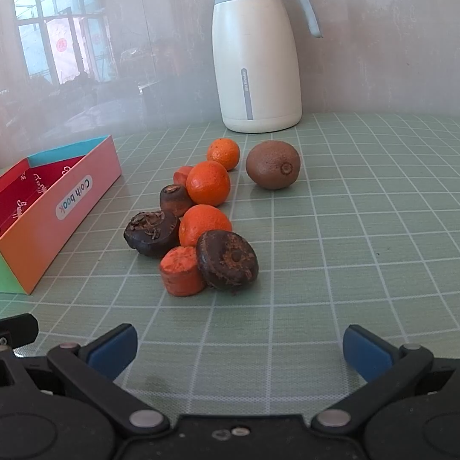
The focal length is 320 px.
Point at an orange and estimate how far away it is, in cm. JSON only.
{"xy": [200, 219], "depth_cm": 21.5}
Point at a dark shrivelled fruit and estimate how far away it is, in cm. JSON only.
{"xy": [228, 261], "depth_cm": 18.5}
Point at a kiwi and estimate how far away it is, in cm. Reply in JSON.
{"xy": [273, 162], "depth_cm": 27.2}
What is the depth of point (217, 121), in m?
0.525
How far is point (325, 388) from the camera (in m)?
0.137
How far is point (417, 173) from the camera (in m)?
0.301
